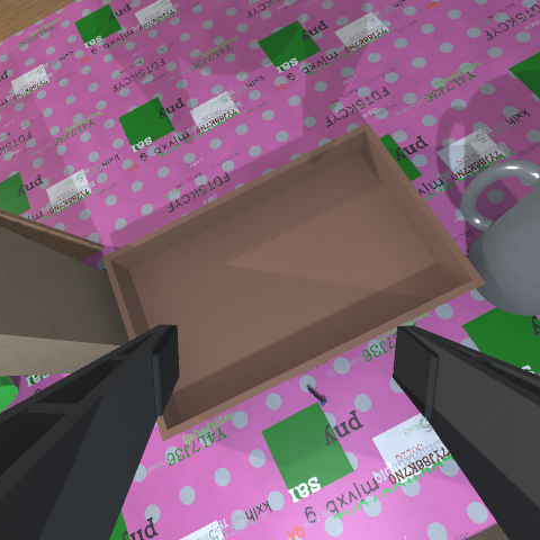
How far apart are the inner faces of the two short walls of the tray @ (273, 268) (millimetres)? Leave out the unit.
251
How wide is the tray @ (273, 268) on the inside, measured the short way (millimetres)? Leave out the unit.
151
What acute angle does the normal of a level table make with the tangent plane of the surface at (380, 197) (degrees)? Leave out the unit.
89
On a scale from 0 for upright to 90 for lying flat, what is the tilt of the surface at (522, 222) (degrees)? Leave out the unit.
1
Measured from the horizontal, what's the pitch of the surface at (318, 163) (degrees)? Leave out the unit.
90
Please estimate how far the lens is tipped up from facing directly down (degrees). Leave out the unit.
17
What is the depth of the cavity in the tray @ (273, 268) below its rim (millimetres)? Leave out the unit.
32
